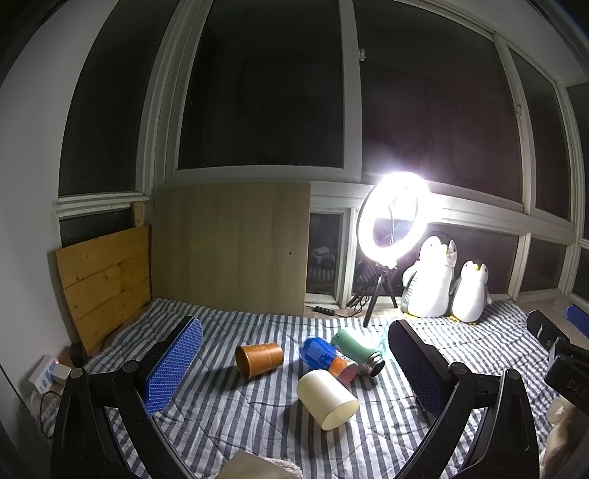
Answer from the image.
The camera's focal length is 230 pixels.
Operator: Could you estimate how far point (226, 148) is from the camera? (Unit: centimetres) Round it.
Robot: I'd estimate 70 cm.
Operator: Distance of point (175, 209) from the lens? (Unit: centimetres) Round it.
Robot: 69 cm from the camera.
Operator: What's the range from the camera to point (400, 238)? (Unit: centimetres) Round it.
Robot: I'd estimate 66 cm.
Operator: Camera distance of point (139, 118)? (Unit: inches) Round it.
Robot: About 24 in.
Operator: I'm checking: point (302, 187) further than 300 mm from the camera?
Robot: yes
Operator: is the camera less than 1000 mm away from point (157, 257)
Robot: yes
